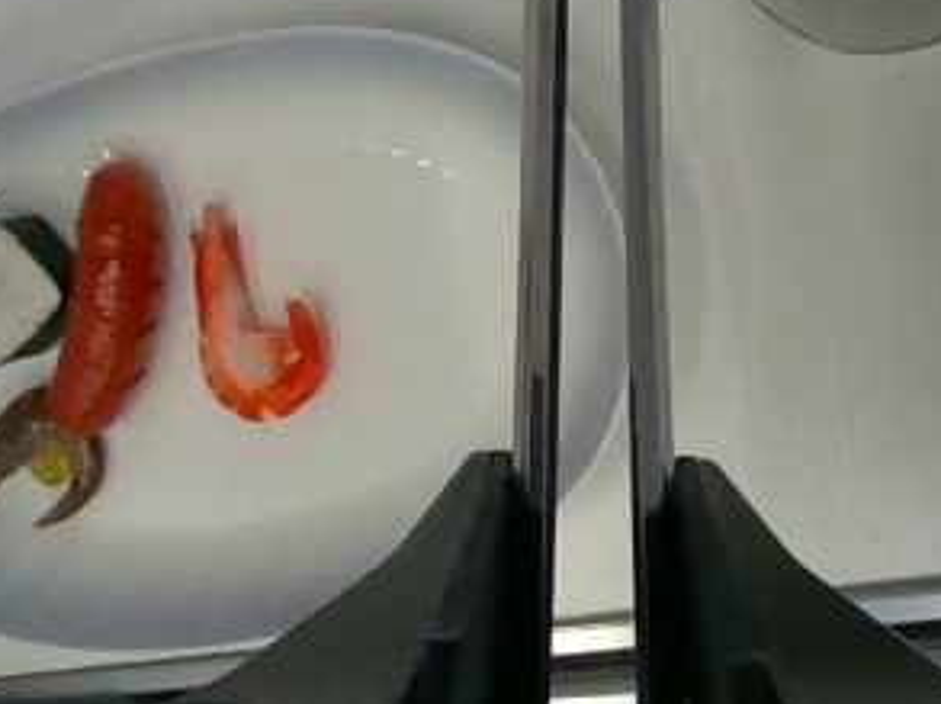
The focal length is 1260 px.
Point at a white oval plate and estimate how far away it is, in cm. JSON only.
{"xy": [358, 149], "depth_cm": 41.4}
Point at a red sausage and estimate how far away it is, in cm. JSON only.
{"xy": [117, 294], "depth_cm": 42.0}
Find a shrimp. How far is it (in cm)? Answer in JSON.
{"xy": [264, 374], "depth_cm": 42.4}
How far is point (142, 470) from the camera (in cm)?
44.8
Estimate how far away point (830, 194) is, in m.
0.384
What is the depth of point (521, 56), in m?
0.404
